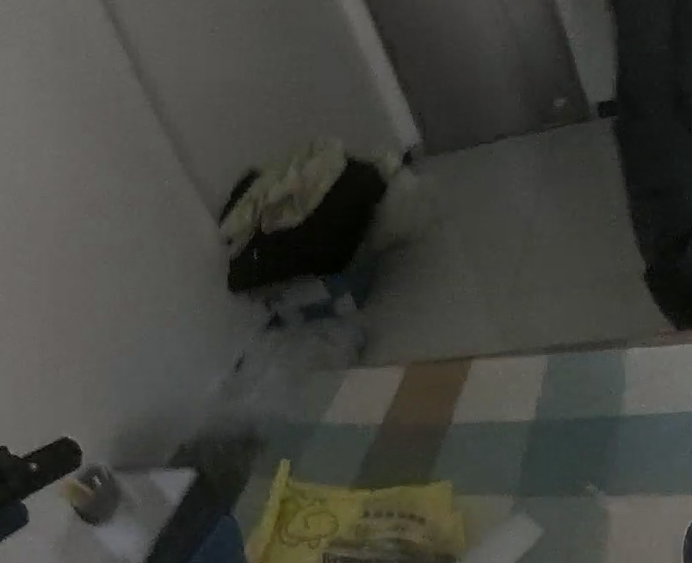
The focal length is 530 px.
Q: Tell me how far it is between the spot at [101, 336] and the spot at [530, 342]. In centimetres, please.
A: 96.9 cm.
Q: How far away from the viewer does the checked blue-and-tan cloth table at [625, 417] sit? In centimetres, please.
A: 29.3 cm.
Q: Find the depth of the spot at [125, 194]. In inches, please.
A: 49.5 in.
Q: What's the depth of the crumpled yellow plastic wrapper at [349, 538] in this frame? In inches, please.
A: 10.2 in.
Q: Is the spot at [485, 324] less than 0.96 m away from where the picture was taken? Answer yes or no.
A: No.
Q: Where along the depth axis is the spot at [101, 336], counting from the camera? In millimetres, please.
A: 1147 mm.
